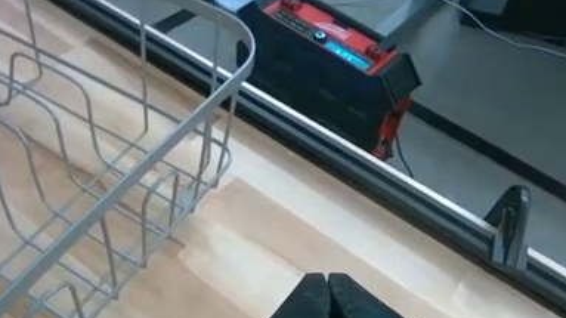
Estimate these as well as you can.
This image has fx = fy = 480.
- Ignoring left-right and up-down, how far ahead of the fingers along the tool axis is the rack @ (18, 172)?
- 10.6 inches
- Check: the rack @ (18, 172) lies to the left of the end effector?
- yes
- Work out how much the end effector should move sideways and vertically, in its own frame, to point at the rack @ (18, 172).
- left 9.0 inches, then down 1.9 inches
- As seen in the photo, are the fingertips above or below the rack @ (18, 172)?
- below
